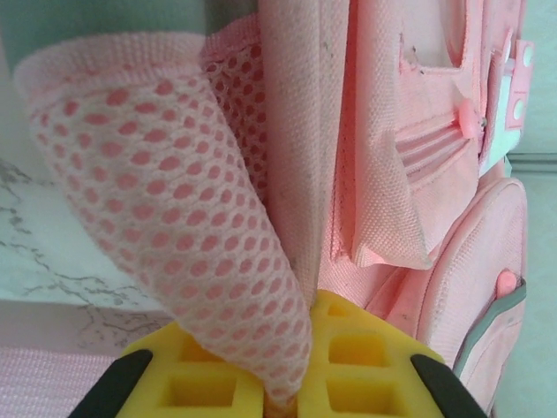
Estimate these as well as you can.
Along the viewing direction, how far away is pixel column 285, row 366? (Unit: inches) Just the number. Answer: 2.2
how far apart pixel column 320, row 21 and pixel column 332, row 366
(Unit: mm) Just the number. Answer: 62
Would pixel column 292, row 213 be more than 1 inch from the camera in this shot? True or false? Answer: True.
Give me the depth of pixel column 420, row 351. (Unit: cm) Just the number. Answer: 6.6
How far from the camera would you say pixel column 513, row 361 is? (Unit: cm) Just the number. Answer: 60.9
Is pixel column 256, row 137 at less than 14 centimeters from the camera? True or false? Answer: True.
